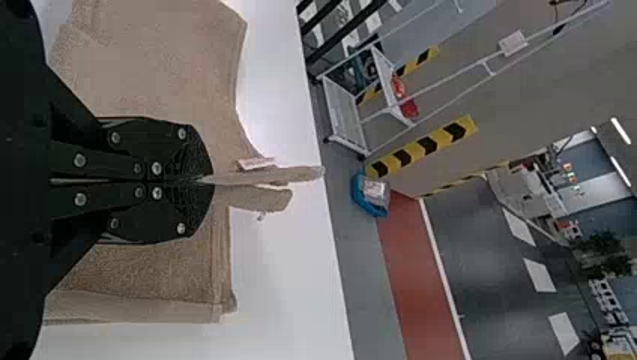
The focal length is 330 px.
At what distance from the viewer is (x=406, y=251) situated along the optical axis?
7.880ft

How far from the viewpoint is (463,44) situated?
6.973 ft

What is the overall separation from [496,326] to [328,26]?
3380 millimetres

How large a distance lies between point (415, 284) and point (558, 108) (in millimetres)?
1433

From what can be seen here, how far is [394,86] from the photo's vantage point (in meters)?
2.082

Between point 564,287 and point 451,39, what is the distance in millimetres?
8174

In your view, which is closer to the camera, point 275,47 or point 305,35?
point 275,47

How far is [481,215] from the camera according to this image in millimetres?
4633

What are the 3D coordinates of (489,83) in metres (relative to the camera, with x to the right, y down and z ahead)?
(0.980, -0.566, 1.919)

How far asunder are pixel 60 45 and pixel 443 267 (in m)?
2.976

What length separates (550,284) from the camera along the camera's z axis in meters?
6.474

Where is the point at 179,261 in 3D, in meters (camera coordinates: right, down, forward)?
(-0.122, 0.071, 0.276)

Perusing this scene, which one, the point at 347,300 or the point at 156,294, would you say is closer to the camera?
the point at 156,294

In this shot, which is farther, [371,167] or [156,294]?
[371,167]

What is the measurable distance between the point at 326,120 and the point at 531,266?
550.7 centimetres

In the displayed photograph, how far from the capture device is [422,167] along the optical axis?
2.366 meters

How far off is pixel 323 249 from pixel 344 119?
197.3cm

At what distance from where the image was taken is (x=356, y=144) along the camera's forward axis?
7.555 ft

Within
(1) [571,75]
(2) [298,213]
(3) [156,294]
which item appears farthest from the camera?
(1) [571,75]

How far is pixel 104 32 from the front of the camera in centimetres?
32.4

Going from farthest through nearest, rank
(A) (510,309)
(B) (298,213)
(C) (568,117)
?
(A) (510,309)
(C) (568,117)
(B) (298,213)

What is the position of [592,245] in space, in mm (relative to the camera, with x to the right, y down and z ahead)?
(9628, 2387, 11551)

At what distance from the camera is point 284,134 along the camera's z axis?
0.481 meters
